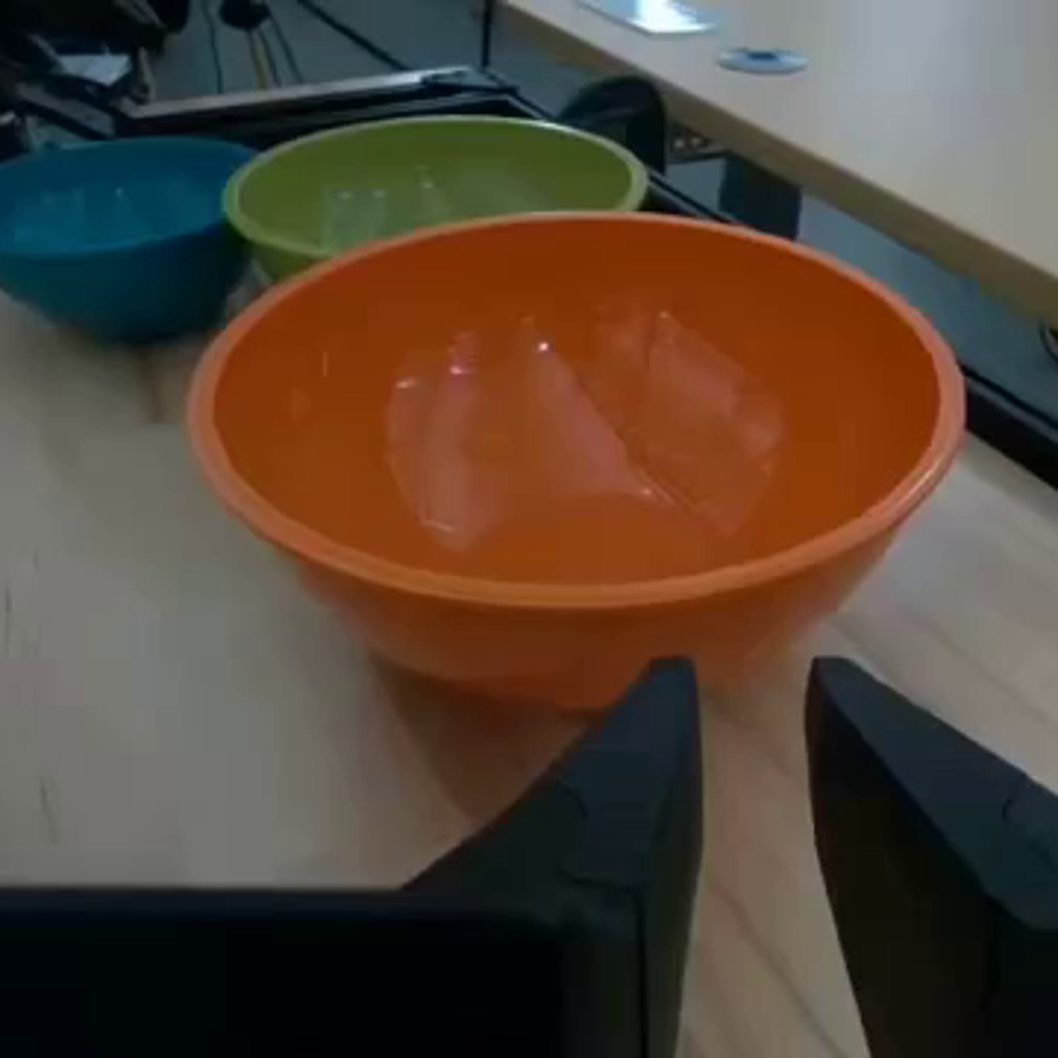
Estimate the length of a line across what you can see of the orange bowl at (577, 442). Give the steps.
Physical size ≈ 18.2 cm
Edges: (206, 481), (961, 444)
Apparent size = √((961 - 206)² + (481 - 444)²) = 756 px
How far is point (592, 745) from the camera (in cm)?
8.2
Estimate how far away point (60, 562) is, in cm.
34.6
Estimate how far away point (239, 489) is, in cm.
22.0
